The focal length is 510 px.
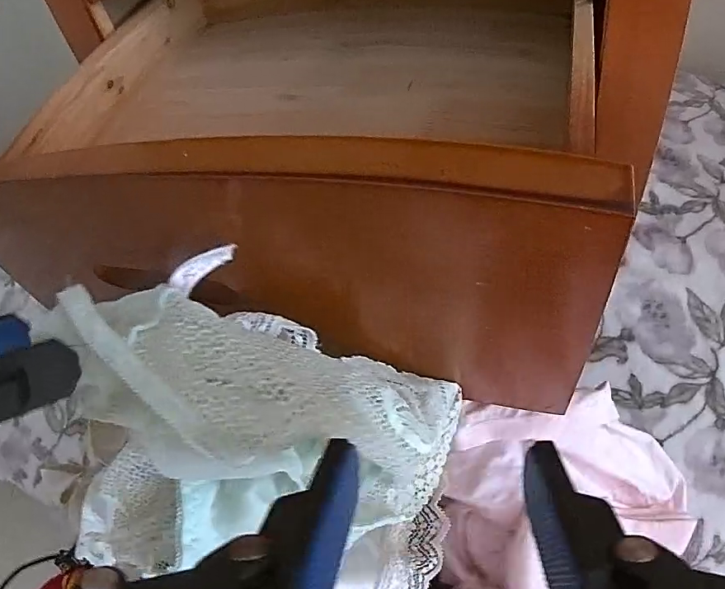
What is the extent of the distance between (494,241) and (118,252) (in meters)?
0.17

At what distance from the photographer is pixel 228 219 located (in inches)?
6.61

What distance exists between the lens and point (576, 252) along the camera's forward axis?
128 mm

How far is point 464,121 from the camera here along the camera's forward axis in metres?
0.29

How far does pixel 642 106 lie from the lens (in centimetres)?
26.8

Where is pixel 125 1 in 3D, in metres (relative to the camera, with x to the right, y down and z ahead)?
(-0.221, -0.260, 0.363)

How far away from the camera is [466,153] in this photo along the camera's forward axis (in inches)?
5.04

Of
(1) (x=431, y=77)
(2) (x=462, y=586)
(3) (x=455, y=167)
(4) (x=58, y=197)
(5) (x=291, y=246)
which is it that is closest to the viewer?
(3) (x=455, y=167)

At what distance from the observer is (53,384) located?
0.14 m

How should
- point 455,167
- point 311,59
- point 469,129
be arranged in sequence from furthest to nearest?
point 311,59, point 469,129, point 455,167

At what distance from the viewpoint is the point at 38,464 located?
426 millimetres

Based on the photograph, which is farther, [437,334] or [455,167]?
[437,334]

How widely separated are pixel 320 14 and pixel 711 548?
53.3 centimetres

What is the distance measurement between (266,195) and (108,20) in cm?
35.1

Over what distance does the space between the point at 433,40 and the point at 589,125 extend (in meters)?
0.21

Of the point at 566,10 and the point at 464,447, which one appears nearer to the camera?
the point at 464,447

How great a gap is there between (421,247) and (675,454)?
0.29 meters

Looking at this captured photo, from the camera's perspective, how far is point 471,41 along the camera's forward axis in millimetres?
334

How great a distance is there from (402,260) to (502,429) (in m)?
0.13

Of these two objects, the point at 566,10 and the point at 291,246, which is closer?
the point at 291,246

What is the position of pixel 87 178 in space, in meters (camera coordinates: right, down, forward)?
(-0.108, -0.045, 0.173)

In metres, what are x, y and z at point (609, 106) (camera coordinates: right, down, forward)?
(0.153, -0.123, 0.279)

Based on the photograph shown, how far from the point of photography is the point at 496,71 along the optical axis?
1.014 feet
